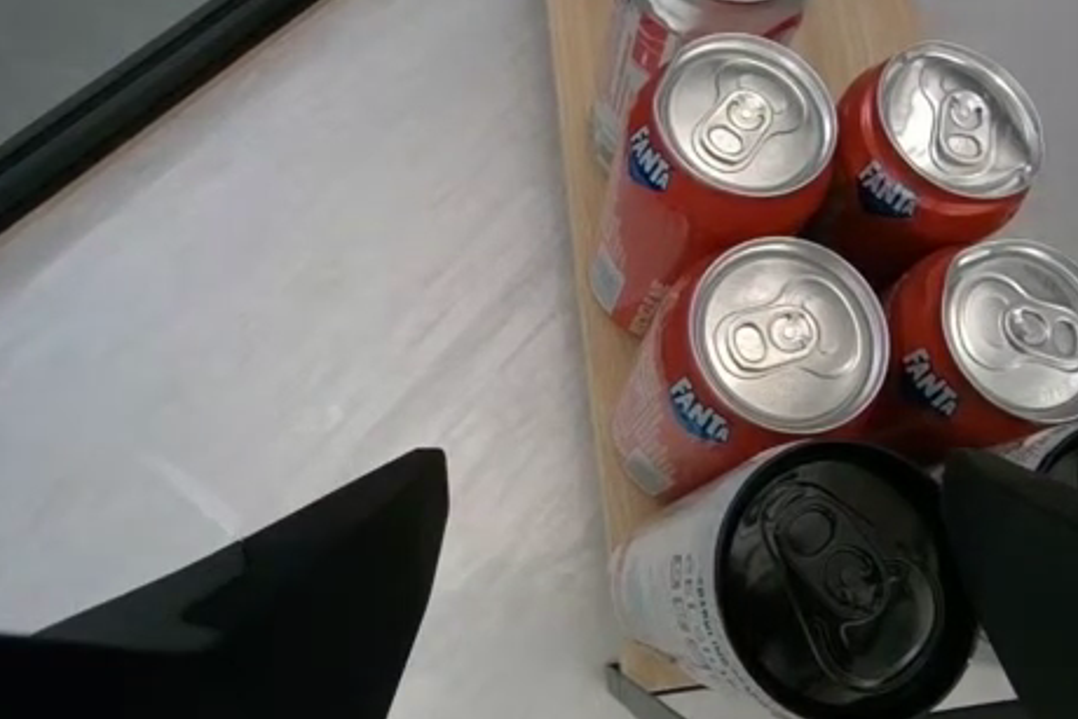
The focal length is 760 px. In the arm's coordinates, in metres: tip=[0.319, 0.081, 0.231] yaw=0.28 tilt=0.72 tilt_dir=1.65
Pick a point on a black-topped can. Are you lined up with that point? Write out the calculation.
Black-topped can: at (786, 584)
Where the gripper would land if lowered vertically: (552, 577)
Offset right in the image ≈ 0.030 m
Offset up in the image ≈ -0.013 m
Image right, in the arm's axes = (cos(yaw), sin(yaw)) = (cos(0.28), sin(0.28)) = (0.961, 0.276)
Image up, in the arm's axes = (-sin(yaw), cos(yaw)) = (-0.276, 0.961)
Move = offset right × image right + offset up × image up = 0.030 × (0.961, 0.276) + (-0.013) × (-0.276, 0.961) = (0.032, -0.004) m
New position = tip + move = (0.319, 0.081) + (0.032, -0.004) = (0.351, 0.077) m
Length of the move = √(0.032² + (-0.004)²) = 0.032 m
Lined up (within 0.02 m)? 0.032 ≥ 0.02, so no
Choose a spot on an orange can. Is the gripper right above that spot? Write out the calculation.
Orange can: at (1004, 361)
Where the gripper would land if lowered vertically: (552, 577)
Offset right in the image ≈ 0.106 m
Offset up in the image ≈ 0.046 m
Image right, in the arm's axes = (cos(yaw), sin(yaw)) = (cos(0.28), sin(0.28)) = (0.961, 0.276)
Image up, in the arm's axes = (-sin(yaw), cos(yaw)) = (-0.276, 0.961)
Move = offset right × image right + offset up × image up = 0.106 × (0.961, 0.276) + 0.046 × (-0.276, 0.961) = (0.089, 0.073) m
New position = tip + move = (0.319, 0.081) + (0.089, 0.073) = (0.408, 0.154) m
Length of the move = √(0.089² + 0.073²) = 0.115 m
Lined up (within 0.02 m)? 0.115 ≥ 0.02, so no
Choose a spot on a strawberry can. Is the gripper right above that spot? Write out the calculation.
Strawberry can: at (760, 366)
Where the gripper would land if lowered vertically: (552, 577)
Offset right in the image ≈ 0.038 m
Offset up in the image ≈ 0.042 m
Image right, in the arm's axes = (cos(yaw), sin(yaw)) = (cos(0.28), sin(0.28)) = (0.961, 0.276)
Image up, in the arm's axes = (-sin(yaw), cos(yaw)) = (-0.276, 0.961)
Move = offset right × image right + offset up × image up = 0.038 × (0.961, 0.276) + 0.042 × (-0.276, 0.961) = (0.025, 0.051) m
New position = tip + move = (0.319, 0.081) + (0.025, 0.051) = (0.344, 0.132) m
Length of the move = √(0.025² + 0.051²) = 0.057 m
Lined up (within 0.02 m)? 0.057 ≥ 0.02, so no
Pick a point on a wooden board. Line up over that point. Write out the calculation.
Wooden board: at (858, 26)
Where the gripper would land if lowered vertically: (552, 577)
Offset right in the image ≈ 0.146 m
Offset up in the image ≈ 0.270 m
Image right, in the arm's axes = (cos(yaw), sin(yaw)) = (cos(0.28), sin(0.28)) = (0.961, 0.276)
Image up, in the arm's axes = (-sin(yaw), cos(yaw)) = (-0.276, 0.961)
Move = offset right × image right + offset up × image up = 0.146 × (0.961, 0.276) + 0.270 × (-0.276, 0.961) = (0.066, 0.300) m
New position = tip + move = (0.319, 0.081) + (0.066, 0.300) = (0.385, 0.381) m
Length of the move = √(0.066² + 0.300²) = 0.307 m
Lined up to begin with (within 0.02 m)? 0.307 ≥ 0.02, so no
